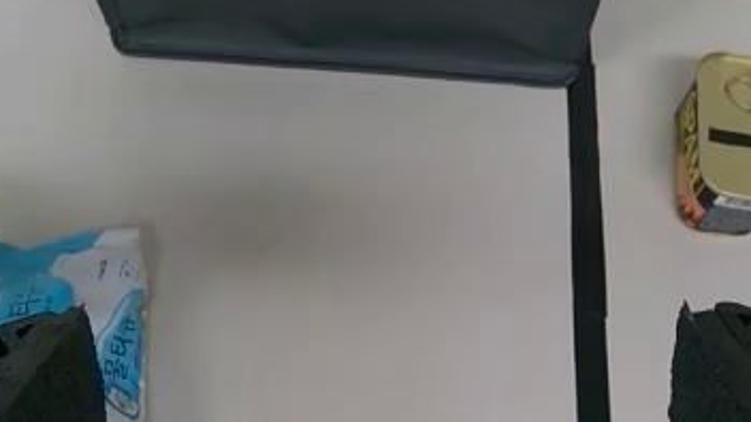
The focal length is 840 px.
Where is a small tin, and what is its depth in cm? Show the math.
Position in the image: (732, 154)
Opposite edges: (734, 54), (734, 233)
Size in the image = 233 - 54 = 179 px
Actual size: about 11.0 cm
Distance = focal length * actual size / size in the image = 840 * 11.0 / 179 = 51.6 cm
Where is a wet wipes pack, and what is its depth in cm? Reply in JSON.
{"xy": [92, 271], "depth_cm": 41.6}
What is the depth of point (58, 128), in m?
0.50
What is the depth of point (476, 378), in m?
0.46
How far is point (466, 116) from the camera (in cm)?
52.8
